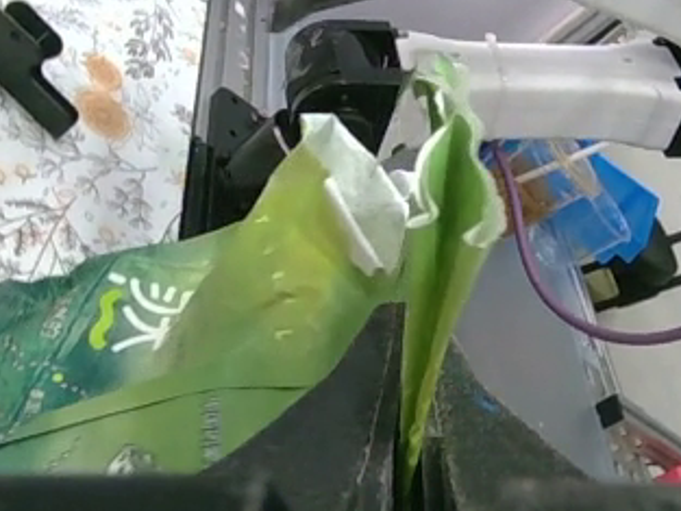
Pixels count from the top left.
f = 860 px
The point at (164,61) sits 62.7 cm from the camera.
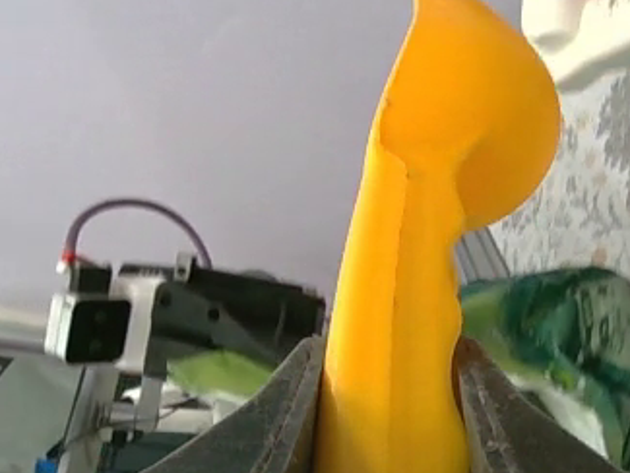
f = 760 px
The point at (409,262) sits 14.1 cm from the camera.
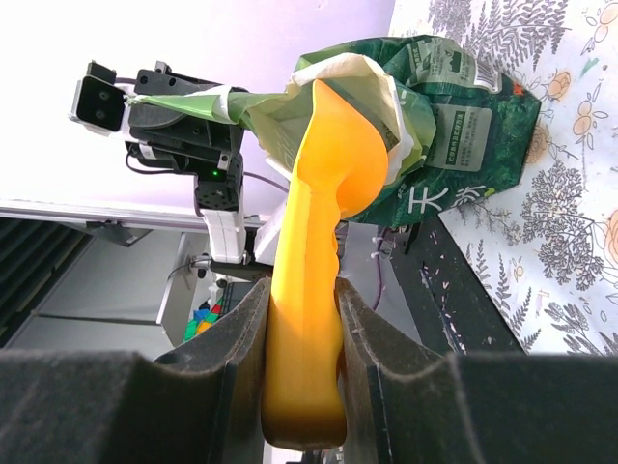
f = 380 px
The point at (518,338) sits 26.4 cm from the camera.
